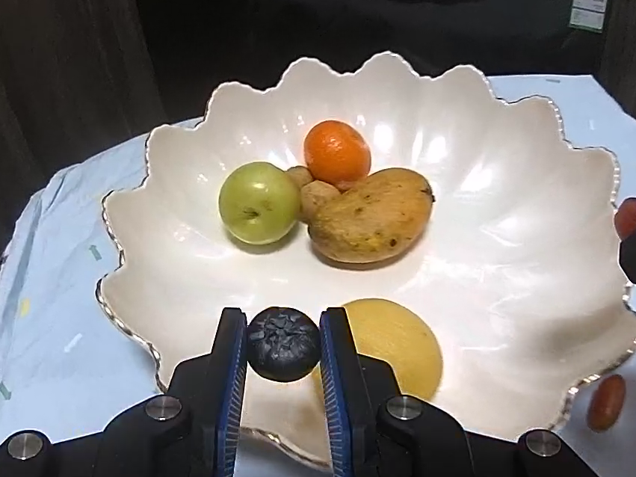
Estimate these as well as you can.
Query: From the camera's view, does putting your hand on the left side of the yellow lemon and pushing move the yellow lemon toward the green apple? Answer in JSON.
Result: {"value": "no"}
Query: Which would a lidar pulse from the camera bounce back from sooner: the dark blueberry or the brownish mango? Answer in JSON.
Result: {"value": "the dark blueberry"}
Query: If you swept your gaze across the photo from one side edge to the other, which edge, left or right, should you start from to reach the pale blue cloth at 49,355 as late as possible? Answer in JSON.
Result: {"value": "right"}
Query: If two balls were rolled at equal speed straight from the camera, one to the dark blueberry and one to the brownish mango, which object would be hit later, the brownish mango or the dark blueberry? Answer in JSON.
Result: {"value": "the brownish mango"}
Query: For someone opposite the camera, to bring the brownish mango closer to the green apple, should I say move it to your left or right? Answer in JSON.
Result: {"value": "right"}
